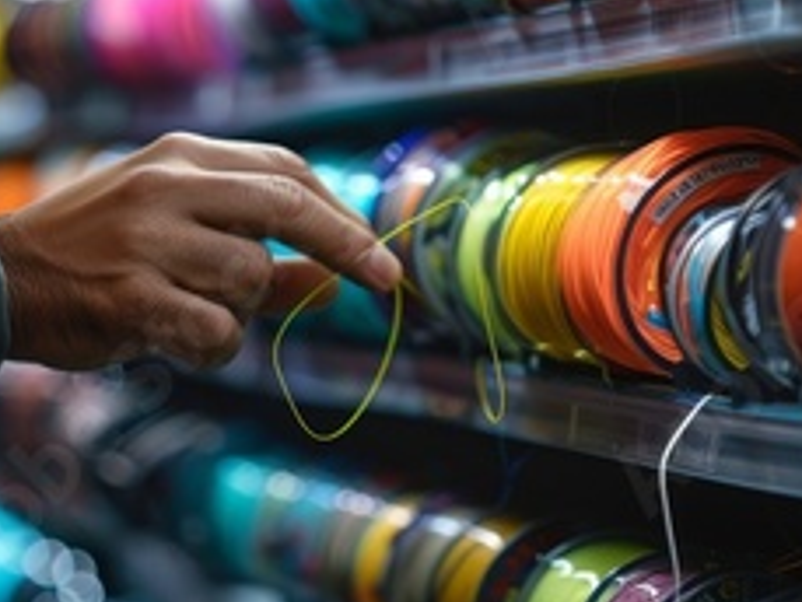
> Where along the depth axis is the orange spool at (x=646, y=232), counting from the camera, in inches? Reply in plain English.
The orange spool at (x=646, y=232) lies at roughly 56.7 in from the camera.
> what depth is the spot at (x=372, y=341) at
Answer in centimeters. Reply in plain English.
The distance between the lens and the spot at (x=372, y=341) is 175.2 cm.
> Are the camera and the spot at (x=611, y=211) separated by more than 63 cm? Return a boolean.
true
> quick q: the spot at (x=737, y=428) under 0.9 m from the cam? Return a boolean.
false
